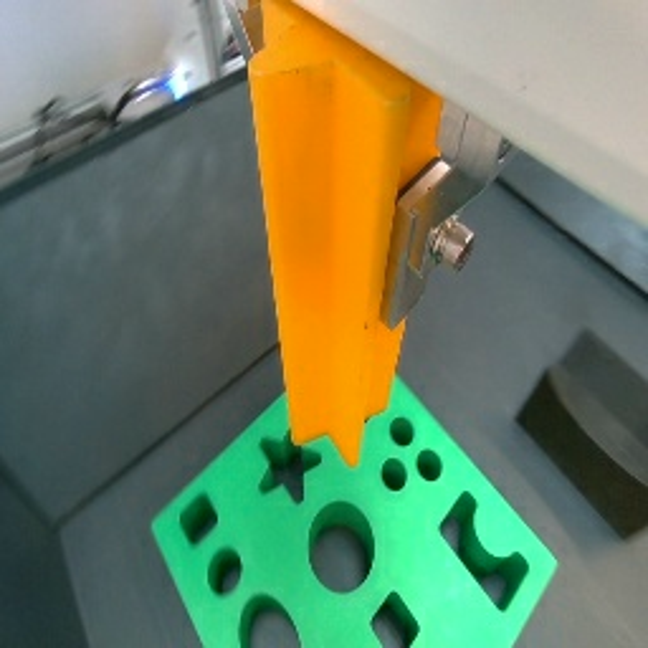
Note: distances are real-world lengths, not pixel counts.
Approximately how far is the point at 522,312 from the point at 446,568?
27.4cm

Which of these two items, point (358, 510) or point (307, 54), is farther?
point (358, 510)

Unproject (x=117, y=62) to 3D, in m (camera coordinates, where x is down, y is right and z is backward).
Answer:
(-0.376, -0.376, -0.743)

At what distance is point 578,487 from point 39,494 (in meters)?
0.504

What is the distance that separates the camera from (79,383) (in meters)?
0.368

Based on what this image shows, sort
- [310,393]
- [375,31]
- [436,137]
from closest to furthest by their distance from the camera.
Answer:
1. [375,31]
2. [436,137]
3. [310,393]

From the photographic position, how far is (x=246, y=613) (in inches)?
12.02

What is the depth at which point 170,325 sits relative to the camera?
40.1cm

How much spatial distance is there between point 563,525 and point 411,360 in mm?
183

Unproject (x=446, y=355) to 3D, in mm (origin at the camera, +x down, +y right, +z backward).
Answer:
(25, 148, -449)

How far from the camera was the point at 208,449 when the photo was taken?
0.403 meters

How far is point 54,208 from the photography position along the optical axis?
0.351 meters

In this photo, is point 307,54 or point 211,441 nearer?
point 307,54

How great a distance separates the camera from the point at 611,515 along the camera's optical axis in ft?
1.163

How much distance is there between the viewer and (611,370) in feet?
1.327

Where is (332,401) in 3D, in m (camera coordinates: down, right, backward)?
(0.026, 0.008, -0.183)

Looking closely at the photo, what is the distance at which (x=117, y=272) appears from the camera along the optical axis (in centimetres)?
37.6

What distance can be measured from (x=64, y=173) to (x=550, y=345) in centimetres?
52.0

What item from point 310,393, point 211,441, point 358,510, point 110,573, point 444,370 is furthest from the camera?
point 444,370

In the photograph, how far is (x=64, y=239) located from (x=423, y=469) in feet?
1.190

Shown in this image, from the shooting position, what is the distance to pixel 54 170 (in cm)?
35.1

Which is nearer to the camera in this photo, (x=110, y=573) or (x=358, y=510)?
(x=358, y=510)

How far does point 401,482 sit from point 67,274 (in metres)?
0.333
